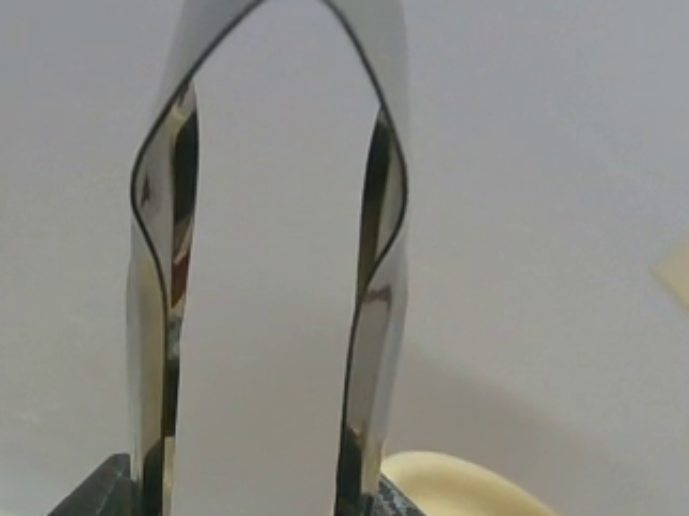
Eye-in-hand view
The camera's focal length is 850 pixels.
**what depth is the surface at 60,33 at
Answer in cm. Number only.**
24.7

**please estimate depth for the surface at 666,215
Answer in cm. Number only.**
33.3

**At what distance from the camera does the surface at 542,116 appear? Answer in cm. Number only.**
29.8

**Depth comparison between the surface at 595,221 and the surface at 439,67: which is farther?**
surface at 595,221

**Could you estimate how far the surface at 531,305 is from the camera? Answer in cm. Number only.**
34.5

